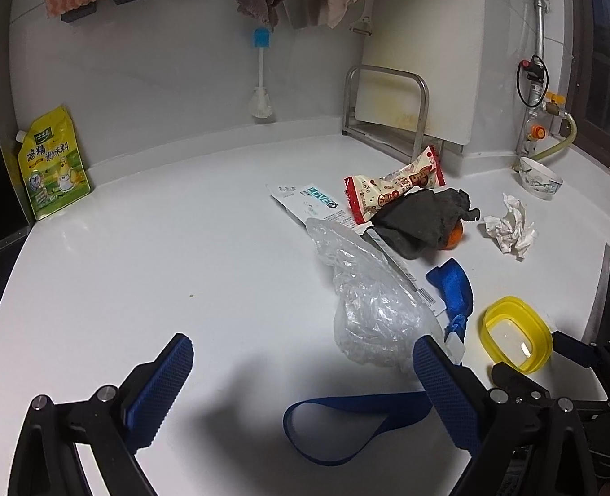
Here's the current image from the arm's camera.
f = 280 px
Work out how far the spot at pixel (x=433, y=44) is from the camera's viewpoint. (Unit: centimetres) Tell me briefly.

The spot at pixel (x=433, y=44) has a depth from the camera of 32.8 centimetres.

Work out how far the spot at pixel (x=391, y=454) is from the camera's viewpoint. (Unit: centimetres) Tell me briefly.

The spot at pixel (x=391, y=454) has a depth from the camera of 12.2 centimetres.

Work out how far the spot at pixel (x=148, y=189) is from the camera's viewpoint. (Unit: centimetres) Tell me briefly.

The spot at pixel (x=148, y=189) has a depth from the camera of 36.7 centimetres.

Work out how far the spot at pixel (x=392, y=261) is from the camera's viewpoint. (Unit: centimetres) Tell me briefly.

The spot at pixel (x=392, y=261) has a depth from the camera of 23.0 centimetres.

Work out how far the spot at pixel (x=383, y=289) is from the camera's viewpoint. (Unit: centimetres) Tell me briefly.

The spot at pixel (x=383, y=289) has a depth from the camera of 15.7 centimetres.

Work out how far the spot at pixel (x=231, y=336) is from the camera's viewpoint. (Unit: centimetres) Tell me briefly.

The spot at pixel (x=231, y=336) has a depth from the camera of 18.6 centimetres.

